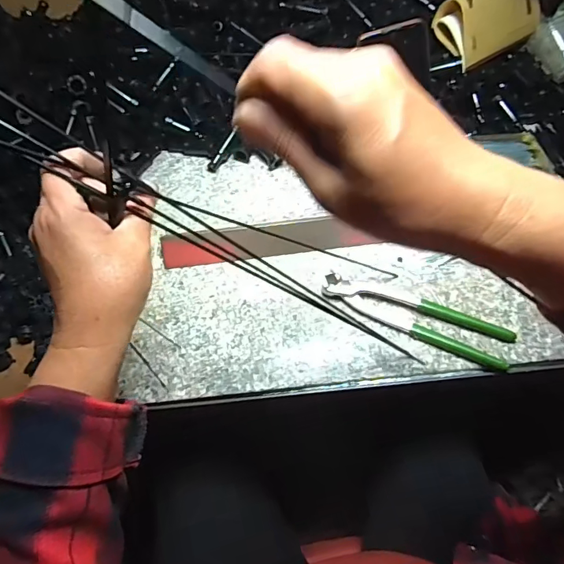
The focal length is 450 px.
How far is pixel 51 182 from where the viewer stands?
275 mm

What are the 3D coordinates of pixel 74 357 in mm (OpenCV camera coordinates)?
(-119, 44, 264)

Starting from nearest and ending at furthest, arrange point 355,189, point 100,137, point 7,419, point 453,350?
point 355,189 < point 7,419 < point 453,350 < point 100,137

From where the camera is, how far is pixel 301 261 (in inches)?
20.63

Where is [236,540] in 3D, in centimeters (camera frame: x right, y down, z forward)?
(-5.7, 33.0, 57.6)

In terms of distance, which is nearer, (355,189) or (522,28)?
(355,189)

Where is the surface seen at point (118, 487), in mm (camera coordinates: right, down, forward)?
(-108, 136, 300)

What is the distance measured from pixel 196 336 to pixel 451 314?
0.27 meters

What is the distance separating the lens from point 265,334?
0.47 meters

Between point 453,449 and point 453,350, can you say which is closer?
point 453,350

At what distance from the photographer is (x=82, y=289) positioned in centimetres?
26.3

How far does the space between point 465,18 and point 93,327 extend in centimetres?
61.5

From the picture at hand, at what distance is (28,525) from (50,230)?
0.539 feet

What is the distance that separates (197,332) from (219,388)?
0.07 m

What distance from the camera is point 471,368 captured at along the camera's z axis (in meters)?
0.44

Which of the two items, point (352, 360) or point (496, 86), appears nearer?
point (352, 360)

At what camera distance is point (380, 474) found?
62.2cm

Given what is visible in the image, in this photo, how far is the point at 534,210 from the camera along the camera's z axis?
18.9cm

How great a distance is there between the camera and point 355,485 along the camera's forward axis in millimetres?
618

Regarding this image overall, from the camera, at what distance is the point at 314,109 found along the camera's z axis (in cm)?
17.9

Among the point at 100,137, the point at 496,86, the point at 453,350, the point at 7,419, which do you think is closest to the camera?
the point at 7,419

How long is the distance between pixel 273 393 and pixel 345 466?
0.857ft

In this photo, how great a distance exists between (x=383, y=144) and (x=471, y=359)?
0.34 metres
